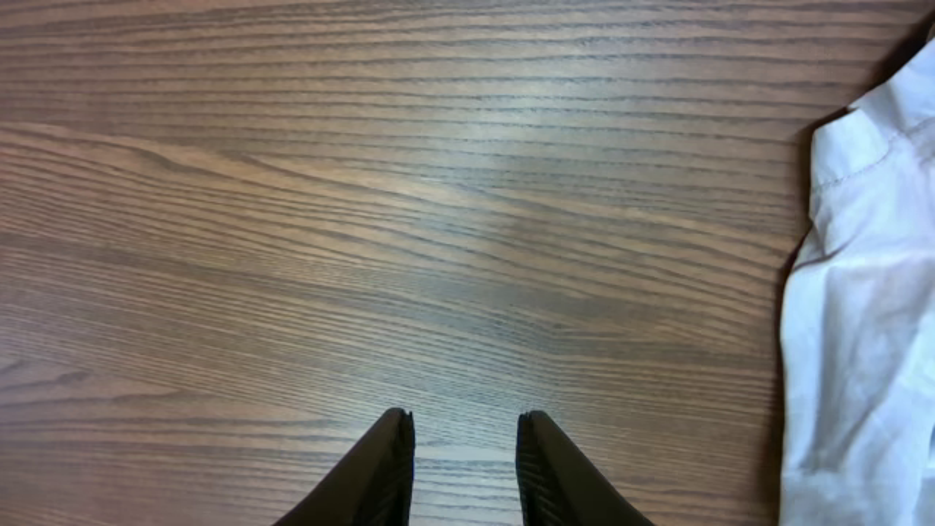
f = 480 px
the cream garment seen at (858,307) left/right from fingers (centimeters): right by 20
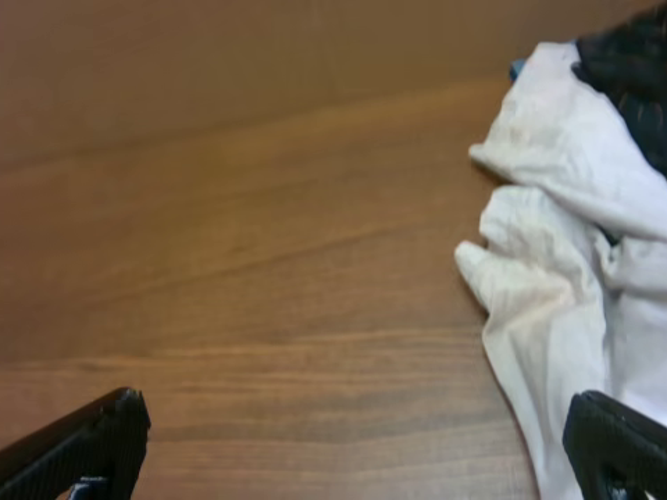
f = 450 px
the cream garment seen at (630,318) left/right from fingers (centimeters): right by 18
